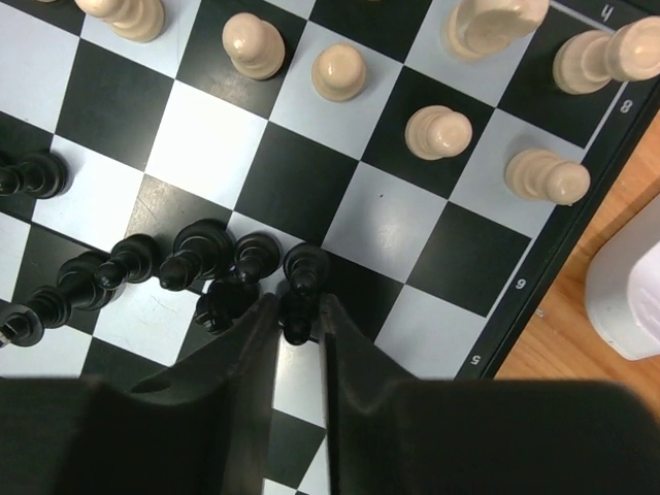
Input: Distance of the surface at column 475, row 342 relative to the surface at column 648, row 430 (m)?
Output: 0.131 meters
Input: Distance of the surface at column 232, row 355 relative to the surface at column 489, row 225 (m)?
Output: 0.097 meters
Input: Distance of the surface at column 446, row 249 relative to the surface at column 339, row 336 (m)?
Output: 0.063 meters
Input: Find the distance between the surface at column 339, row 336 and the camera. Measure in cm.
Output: 10.2 centimeters
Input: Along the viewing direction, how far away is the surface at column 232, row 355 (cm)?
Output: 9.0 centimeters
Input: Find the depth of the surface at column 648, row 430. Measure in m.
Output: 0.033 meters
